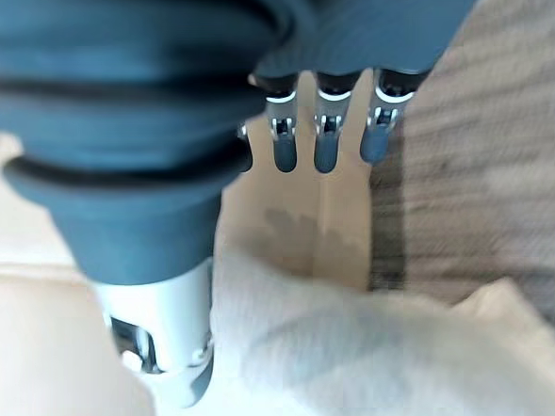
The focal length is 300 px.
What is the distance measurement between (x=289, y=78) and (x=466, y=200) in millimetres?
406

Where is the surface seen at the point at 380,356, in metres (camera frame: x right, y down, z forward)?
(0.046, 0.066, 0.129)

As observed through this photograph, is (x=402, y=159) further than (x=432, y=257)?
Yes

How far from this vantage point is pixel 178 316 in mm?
61

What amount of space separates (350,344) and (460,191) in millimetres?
381

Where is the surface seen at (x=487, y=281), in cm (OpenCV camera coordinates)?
(26.3, 9.3, 37.4)

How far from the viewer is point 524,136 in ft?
1.347

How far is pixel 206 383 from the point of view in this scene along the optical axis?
0.106 meters

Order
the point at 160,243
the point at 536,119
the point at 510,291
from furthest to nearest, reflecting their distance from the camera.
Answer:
1. the point at 536,119
2. the point at 510,291
3. the point at 160,243

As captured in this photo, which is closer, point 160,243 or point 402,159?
point 160,243

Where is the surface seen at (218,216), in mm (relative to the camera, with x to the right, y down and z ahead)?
(-13, 2, 63)

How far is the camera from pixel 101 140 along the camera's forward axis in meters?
0.041

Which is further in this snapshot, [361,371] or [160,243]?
[361,371]

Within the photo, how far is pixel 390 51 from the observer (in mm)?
65

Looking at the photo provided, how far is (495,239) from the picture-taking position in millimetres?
385

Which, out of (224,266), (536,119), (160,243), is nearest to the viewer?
(160,243)

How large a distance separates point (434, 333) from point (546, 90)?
0.448m

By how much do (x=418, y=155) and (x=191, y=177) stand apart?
0.501m

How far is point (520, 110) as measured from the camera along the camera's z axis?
1.393ft

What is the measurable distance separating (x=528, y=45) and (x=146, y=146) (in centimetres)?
60.4

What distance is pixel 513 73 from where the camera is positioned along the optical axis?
449mm

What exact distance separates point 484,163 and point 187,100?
1.606 feet

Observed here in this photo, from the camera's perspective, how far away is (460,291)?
0.387 meters
